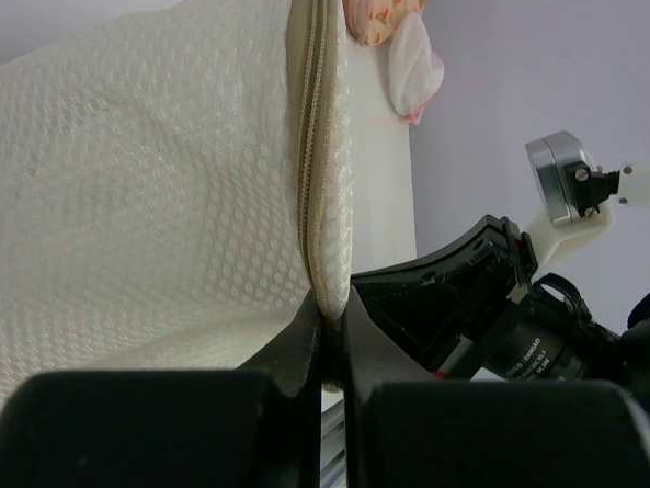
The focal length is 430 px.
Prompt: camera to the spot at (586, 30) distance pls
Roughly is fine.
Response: Approx. 28 inches

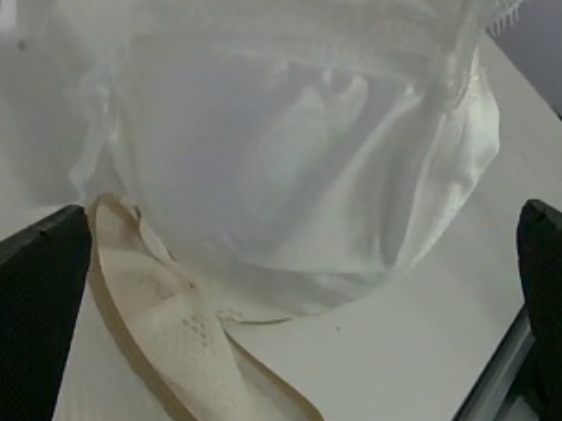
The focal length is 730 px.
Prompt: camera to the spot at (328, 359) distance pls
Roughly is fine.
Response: Approx. 17 inches

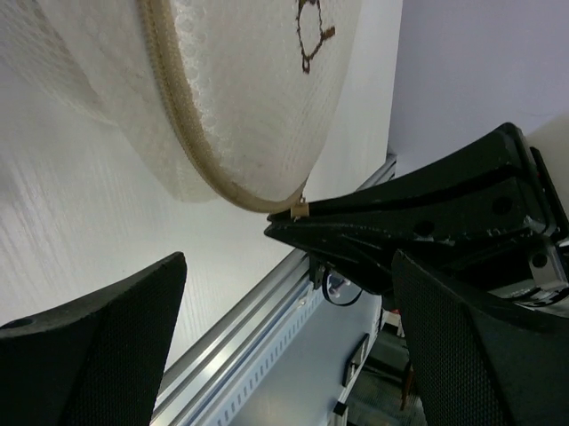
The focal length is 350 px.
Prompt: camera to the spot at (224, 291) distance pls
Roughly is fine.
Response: Approx. 13 inches

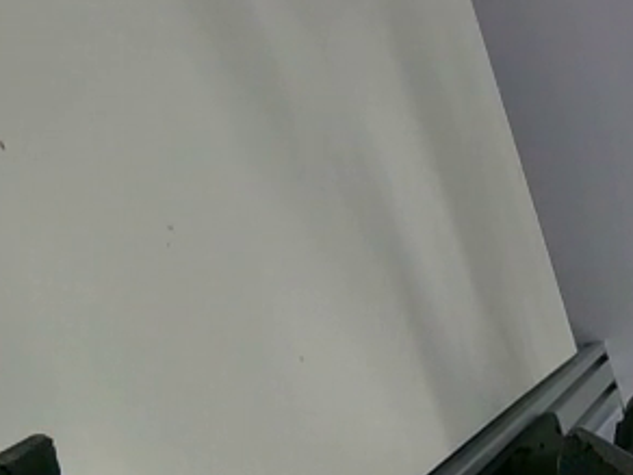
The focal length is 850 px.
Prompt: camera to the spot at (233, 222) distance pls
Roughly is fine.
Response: Approx. 16 inches

